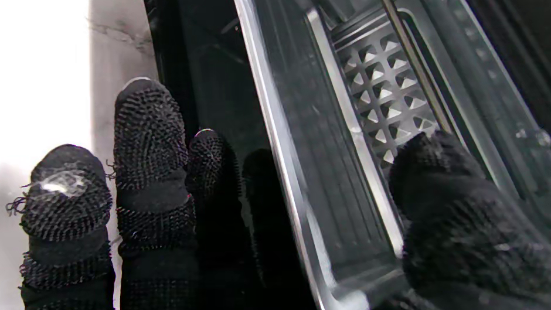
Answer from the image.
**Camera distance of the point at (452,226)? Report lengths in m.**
0.065 m

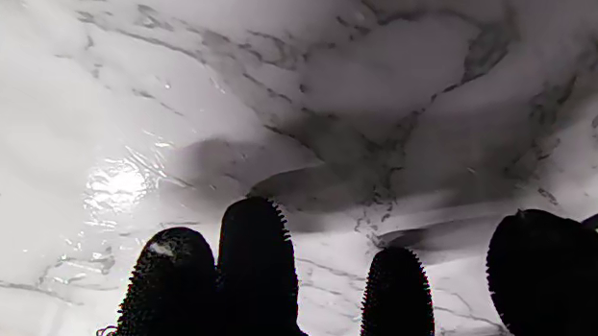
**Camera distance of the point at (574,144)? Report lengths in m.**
0.116 m

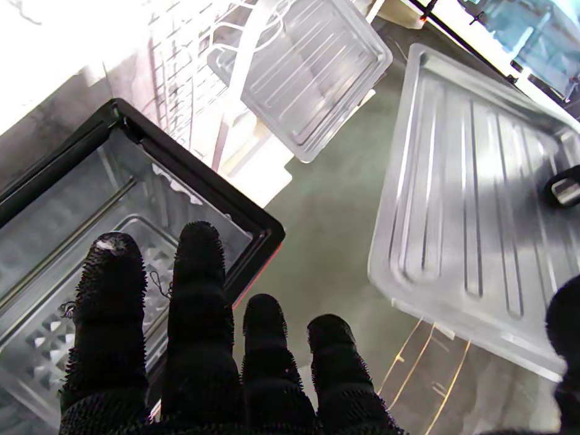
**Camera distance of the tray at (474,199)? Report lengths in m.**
0.251 m

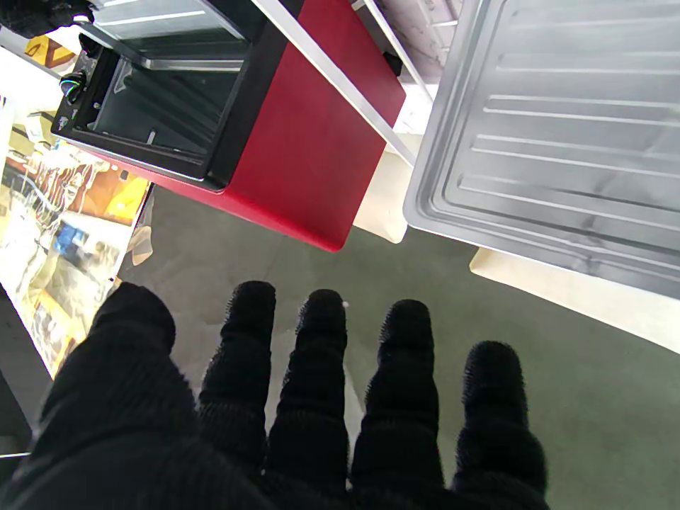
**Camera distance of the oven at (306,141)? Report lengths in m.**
0.312 m

